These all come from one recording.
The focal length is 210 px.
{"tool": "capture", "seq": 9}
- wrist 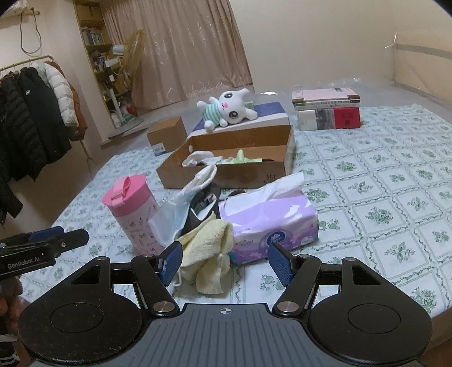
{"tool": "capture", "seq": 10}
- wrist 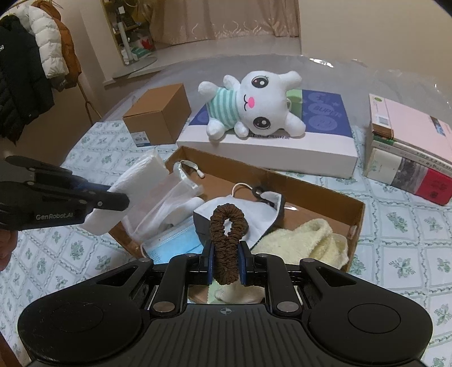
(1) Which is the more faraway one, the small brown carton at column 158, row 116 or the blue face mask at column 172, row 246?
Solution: The small brown carton.
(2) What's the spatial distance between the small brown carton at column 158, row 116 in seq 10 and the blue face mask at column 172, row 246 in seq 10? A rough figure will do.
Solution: ~31 cm.
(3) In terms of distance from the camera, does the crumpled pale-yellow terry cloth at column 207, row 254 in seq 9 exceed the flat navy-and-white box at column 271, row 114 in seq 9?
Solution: Nope.
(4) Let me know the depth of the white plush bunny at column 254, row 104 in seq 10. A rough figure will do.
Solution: ~32 cm.
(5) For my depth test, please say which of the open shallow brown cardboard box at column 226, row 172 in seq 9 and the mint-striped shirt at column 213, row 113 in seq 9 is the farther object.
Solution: The mint-striped shirt.
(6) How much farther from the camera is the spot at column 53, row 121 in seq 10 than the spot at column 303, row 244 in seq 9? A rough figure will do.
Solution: 74 cm.
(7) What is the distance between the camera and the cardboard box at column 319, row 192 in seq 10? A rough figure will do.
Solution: ~28 cm.
